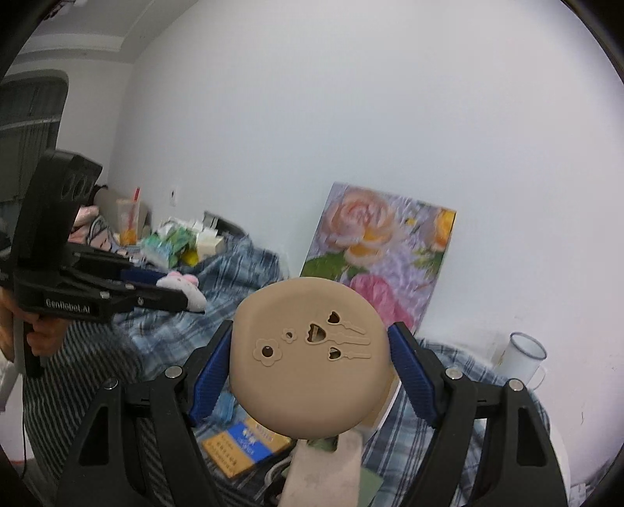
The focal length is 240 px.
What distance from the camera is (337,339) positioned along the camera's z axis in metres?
0.106

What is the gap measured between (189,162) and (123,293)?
1028mm

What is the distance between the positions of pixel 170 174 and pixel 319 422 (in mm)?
1309

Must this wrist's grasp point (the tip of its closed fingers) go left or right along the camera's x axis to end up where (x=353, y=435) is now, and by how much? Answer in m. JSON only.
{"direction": "right", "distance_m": 0.046}

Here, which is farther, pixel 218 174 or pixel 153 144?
pixel 153 144

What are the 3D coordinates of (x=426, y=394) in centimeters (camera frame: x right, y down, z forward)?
(4.1, 4.8, 6.9)

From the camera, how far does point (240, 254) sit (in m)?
0.571

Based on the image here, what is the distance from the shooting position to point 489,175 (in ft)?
1.296

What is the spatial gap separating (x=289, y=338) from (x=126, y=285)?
122 millimetres

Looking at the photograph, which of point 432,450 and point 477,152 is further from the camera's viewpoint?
point 477,152

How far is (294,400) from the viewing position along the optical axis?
3.48 inches

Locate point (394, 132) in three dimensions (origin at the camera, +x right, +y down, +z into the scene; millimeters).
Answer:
(200, -309, 492)

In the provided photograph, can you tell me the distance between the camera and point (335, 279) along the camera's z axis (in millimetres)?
530

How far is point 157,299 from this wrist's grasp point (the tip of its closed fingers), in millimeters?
118

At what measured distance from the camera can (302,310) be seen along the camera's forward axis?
4.42 inches

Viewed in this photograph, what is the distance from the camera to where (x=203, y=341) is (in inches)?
14.07

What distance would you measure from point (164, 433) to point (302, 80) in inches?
32.01

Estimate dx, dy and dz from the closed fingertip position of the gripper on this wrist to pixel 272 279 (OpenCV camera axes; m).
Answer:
(-0.097, 0.009, 0.453)

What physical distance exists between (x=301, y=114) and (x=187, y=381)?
72.0 centimetres

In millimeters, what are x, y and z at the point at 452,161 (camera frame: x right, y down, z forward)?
(317, -221, 435)

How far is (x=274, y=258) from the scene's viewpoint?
0.618m

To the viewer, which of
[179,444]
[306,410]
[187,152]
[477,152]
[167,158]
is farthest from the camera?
[167,158]

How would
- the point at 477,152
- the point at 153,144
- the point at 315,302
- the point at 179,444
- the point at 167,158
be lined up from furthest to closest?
1. the point at 153,144
2. the point at 167,158
3. the point at 477,152
4. the point at 315,302
5. the point at 179,444

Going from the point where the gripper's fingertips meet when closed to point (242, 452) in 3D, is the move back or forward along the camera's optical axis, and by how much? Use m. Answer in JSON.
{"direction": "forward", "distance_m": 0.048}

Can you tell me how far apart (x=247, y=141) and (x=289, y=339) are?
2.606ft

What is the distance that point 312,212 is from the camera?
640 mm

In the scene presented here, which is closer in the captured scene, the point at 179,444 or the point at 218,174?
the point at 179,444
